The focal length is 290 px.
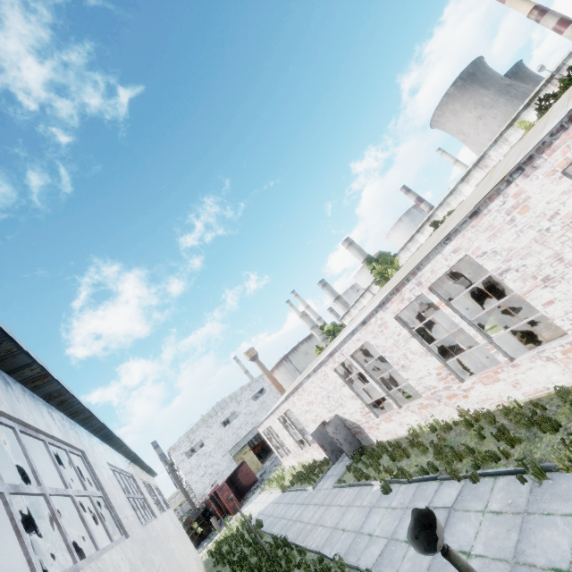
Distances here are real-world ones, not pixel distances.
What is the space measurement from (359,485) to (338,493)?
1.89 m

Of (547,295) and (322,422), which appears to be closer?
(547,295)

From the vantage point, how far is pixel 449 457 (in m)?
8.71

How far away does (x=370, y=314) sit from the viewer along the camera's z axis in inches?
460

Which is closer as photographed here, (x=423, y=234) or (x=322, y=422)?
(x=322, y=422)

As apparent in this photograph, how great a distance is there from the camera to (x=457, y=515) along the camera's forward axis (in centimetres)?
705

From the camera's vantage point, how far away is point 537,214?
6.62 metres

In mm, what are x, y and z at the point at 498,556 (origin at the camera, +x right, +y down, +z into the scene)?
(4050, 5159, 5457)

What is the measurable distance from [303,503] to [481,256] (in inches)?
652

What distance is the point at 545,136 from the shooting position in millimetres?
5859

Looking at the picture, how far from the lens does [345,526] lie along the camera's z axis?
10734 millimetres

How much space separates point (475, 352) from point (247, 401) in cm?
4319

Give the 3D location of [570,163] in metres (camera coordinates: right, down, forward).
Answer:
(5.96, -2.57, 5.99)

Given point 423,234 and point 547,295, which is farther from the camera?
point 423,234

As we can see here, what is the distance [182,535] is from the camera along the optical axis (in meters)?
19.5

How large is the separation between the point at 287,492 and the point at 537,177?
78.8 feet

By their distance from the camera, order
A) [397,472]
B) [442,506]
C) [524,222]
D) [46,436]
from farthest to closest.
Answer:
1. [397,472]
2. [442,506]
3. [524,222]
4. [46,436]

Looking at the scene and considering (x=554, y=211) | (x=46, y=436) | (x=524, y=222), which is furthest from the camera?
(x=524, y=222)

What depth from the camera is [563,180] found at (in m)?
6.09

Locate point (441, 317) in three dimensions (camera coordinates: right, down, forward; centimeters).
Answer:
(697, 143, 1286)

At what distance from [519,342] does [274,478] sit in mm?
26255

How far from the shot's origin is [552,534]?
5.04 metres

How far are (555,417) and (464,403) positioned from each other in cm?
331
